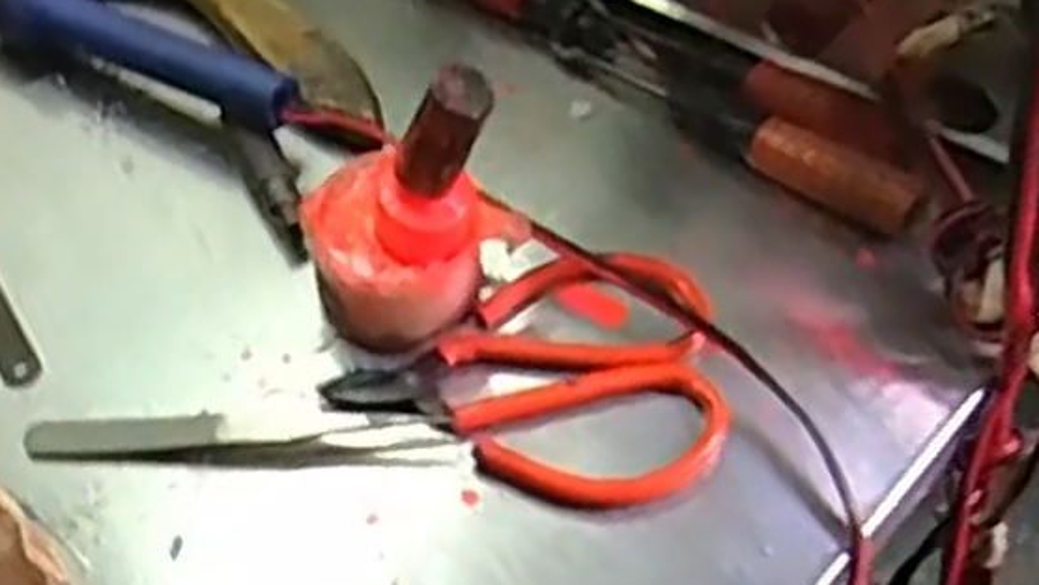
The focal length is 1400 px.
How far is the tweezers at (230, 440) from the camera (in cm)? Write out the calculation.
Edge pixels: (24, 437), (440, 437)
Real span across the line of sight ≈ 11.4 cm
Apparent span = 440 - 24 = 416 px
Depth = focal length * real span / apparent span = 1400 * 11.4 / 416 = 38.4 cm
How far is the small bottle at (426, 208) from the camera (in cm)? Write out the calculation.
Edge pixels: (314, 274), (494, 103)
Real span across the line of sight ≈ 6.7 cm
Apparent span = sqrt((494 - 314)^2 + (274 - 103)^2) = 248 px
Depth = focal length * real span / apparent span = 1400 * 6.7 / 248 = 37.8 cm
